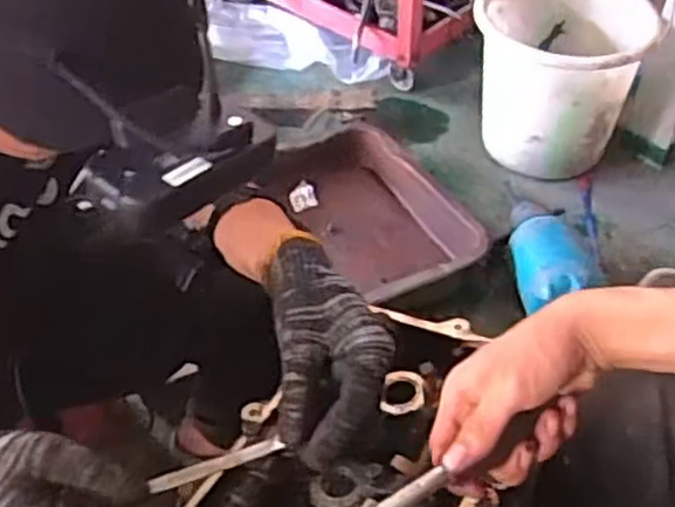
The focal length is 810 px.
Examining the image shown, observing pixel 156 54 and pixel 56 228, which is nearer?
pixel 156 54

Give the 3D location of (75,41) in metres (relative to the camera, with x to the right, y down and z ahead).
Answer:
(-0.126, -0.102, 0.394)

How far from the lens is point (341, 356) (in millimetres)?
525

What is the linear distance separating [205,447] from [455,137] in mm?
959

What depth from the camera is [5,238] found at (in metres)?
0.745

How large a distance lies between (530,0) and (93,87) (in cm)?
138.3

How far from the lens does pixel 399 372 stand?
1.985 feet

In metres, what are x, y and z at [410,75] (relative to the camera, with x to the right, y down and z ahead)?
(0.168, -0.407, 1.836)

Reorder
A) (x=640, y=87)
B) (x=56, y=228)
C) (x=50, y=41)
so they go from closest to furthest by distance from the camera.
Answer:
(x=50, y=41)
(x=56, y=228)
(x=640, y=87)

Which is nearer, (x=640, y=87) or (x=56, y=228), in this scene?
(x=56, y=228)

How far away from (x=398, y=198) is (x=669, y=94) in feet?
1.875

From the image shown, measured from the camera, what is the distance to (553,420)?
0.458m

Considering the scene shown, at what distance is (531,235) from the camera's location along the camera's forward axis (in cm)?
132.7

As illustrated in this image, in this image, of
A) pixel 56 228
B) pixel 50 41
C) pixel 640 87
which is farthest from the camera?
pixel 640 87

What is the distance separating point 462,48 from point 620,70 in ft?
1.733

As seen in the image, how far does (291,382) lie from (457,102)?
142.1 cm

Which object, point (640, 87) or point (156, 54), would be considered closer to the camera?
point (156, 54)

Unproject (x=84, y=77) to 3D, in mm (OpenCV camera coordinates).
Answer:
(-123, -86, 400)

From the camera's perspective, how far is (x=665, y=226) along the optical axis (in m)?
1.540

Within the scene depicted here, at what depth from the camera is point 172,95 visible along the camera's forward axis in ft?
1.403

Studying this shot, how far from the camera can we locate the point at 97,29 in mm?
398

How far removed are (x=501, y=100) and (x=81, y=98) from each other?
1.191 metres

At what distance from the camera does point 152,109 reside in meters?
0.421
